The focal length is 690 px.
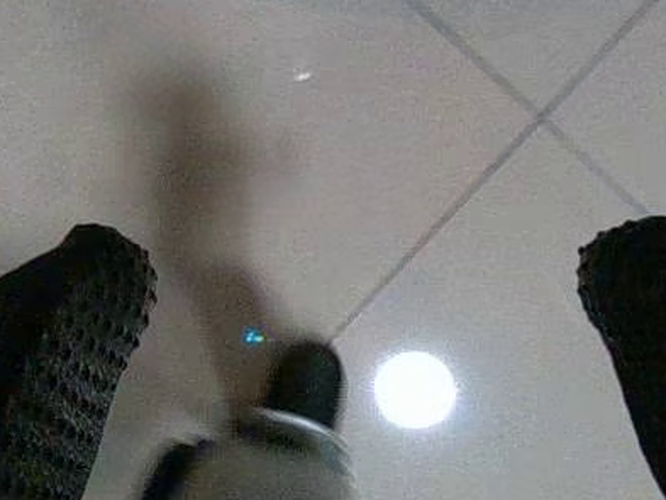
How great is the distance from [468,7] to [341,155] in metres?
0.187

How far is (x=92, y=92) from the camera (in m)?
0.606

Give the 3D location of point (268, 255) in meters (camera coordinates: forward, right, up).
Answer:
(0.612, -0.057, -0.004)

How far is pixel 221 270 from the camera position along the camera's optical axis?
612 millimetres

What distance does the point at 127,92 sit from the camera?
0.607 m

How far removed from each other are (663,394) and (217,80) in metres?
0.576

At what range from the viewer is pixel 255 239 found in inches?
24.10

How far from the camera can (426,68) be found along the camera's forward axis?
624 mm

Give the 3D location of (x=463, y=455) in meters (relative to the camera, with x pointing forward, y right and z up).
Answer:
(0.604, 0.112, -0.174)

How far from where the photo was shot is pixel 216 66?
2.007 feet

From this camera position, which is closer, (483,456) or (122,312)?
(122,312)

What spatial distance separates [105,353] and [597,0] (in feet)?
2.164

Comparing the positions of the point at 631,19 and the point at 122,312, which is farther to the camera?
the point at 631,19

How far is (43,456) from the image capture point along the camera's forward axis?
2.77 inches

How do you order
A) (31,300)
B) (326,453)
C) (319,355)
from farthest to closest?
(319,355) > (326,453) > (31,300)

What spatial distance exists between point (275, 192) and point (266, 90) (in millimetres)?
93

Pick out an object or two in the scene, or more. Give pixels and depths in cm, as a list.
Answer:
- glossy pale tiled floor (490,100): 62.7 cm

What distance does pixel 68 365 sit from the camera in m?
0.077
